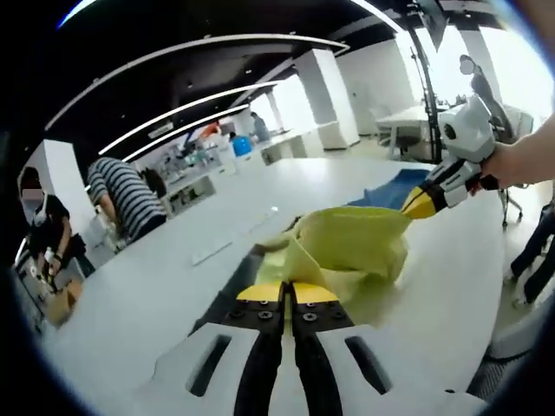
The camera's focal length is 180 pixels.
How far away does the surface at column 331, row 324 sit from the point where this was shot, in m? I'd say 0.065 m.
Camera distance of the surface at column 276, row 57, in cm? Close to 343.5 cm.
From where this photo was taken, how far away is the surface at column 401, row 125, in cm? I'd estimate 160.7 cm.
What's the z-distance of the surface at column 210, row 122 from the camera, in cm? Around 571.4 cm.
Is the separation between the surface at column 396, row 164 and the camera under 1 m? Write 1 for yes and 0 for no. 1
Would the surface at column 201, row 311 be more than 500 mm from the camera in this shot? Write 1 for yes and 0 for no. 0
